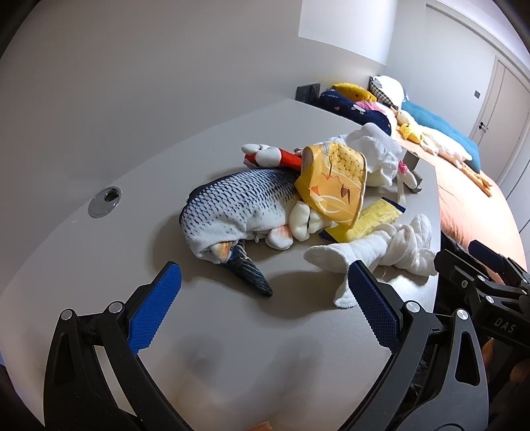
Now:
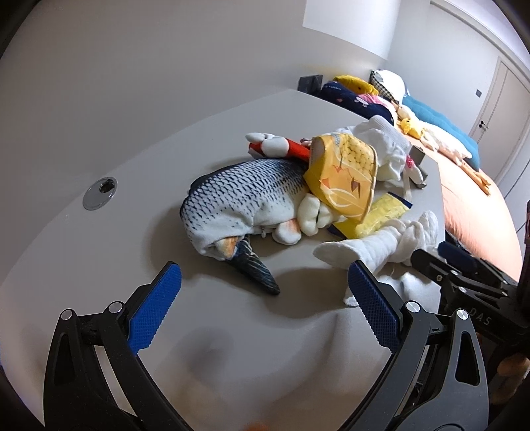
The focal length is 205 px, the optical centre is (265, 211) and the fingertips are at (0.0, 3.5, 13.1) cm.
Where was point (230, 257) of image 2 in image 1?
[224, 260]
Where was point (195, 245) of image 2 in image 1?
[193, 249]
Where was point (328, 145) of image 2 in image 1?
[317, 155]
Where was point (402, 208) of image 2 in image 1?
[395, 212]
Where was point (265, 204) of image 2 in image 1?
[257, 212]
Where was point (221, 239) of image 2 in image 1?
[216, 244]
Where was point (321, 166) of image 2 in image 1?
[310, 175]
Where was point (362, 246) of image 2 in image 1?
[348, 249]
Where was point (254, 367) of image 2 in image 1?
[248, 366]
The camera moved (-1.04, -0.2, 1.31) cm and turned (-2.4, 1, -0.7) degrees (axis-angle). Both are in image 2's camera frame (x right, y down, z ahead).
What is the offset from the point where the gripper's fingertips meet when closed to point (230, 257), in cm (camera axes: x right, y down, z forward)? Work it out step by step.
In image 1: (224, 260)
Lens distortion: small
Corrected for the turn = (224, 260) rotated by (2.4, -1, 0.7) degrees = (220, 251)
Disparity in x = 220 − 230 = -10 px
Pixels from centre = 220 − 265 = -45 px
Depth = (focal length × move right − pixels from centre × move ahead) ÷ disparity = (205 × (-1.04) − (-45) × 1.31) ÷ (-10) = (-213.2 − (-58.95)) ÷ (-10) = -154.25 ÷ (-10) = 15.4 cm
Right of the camera ≈ -2.8 cm
Down from the camera ≈ 3.5 cm
From the fingertips = (right, down, depth) − fingertips = (-2.8, 3.5, 15.4) − (0.0, 3.5, 13.1) = (-2.8, 0.0, 2.3) cm
Is that point where the fingertips would close? no
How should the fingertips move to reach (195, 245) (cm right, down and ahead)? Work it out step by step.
In image 1: (193, 249)
Lens distortion: small
Corrected for the turn = (193, 249) rotated by (2.4, -1, 0.7) degrees = (189, 239)
Disparity in x = 189 − 195 = -6 px, too small to triangulate
Depth by eye ≈ 15.4 cm
Right of the camera ≈ -5.5 cm
Down from the camera ≈ 2.7 cm
From the fingertips = (right, down, depth) − fingertips = (-5.5, 2.7, 15.4) − (0.0, 3.5, 13.1) = (-5.5, -0.8, 2.3) cm
Is that point where the fingertips would close? no
